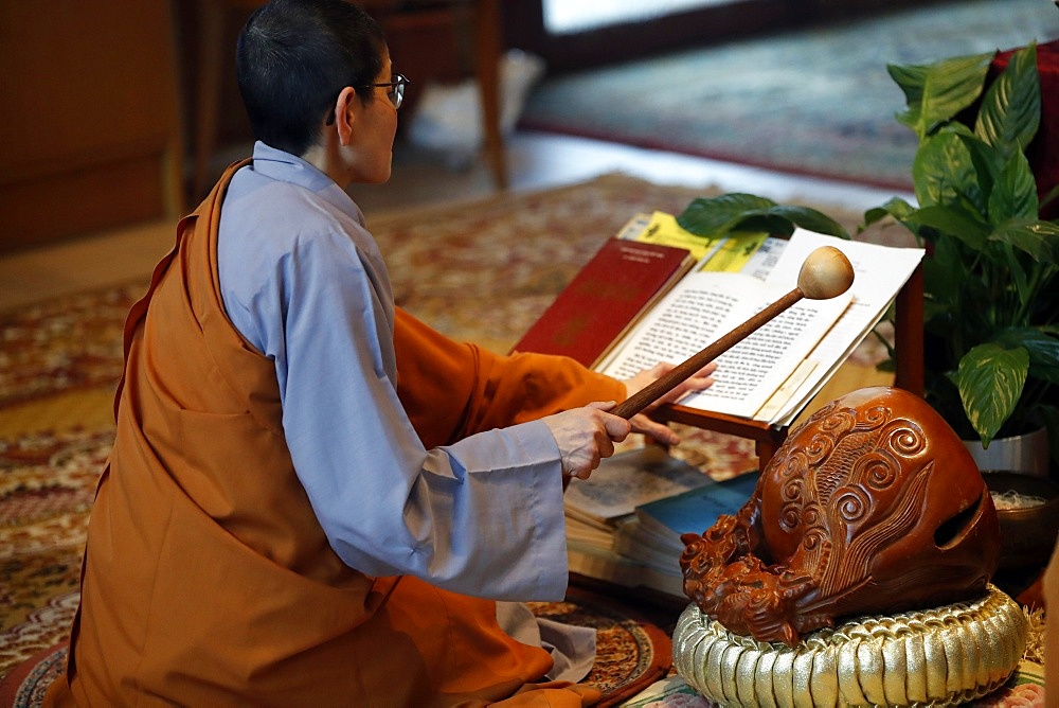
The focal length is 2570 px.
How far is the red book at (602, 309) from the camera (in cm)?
349.6
